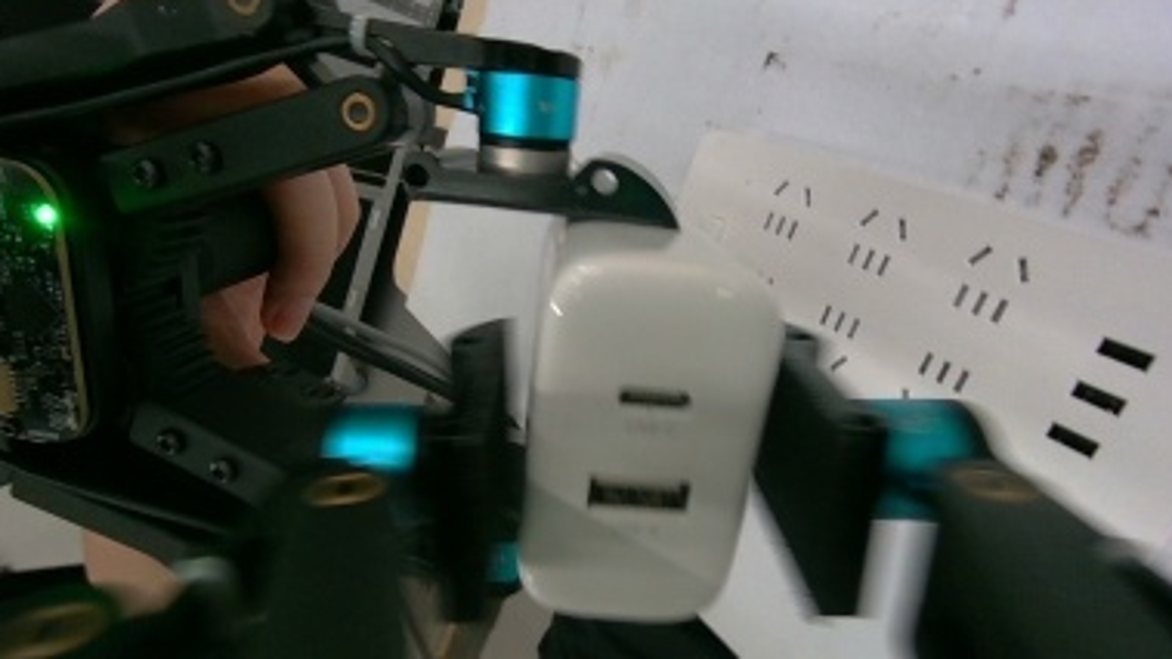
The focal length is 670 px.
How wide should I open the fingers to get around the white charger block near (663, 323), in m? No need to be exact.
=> about 0.03 m
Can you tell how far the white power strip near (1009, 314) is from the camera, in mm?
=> about 210 mm
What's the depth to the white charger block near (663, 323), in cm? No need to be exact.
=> about 8 cm
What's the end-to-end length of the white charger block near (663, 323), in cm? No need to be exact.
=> about 5 cm
